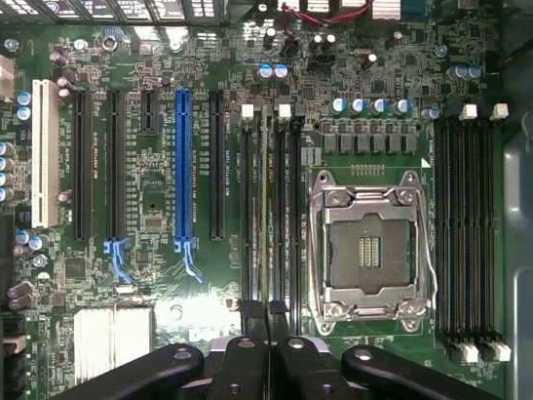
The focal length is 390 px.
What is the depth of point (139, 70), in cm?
24.0
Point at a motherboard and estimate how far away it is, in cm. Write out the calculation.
Position in the image: (194, 173)
Edges: (14, 213), (499, 204)
Size in the image = sqrt((499 - 14)^2 + (213 - 204)^2) = 485 px
Actual size ≈ 30.8 cm
Distance = focal length * actual size / size in the image = 390 * 30.8 / 485 = 24.8 cm
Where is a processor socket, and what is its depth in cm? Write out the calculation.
Position in the image: (369, 254)
Edges: (369, 187), (373, 319)
Size in the image = sqrt((373 - 369)^2 + (319 - 187)^2) = 132 px
Actual size ≈ 8.4 cm
Distance = focal length * actual size / size in the image = 390 * 8.4 / 132 = 24.8 cm
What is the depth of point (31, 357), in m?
0.234
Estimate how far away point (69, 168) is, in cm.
23.7
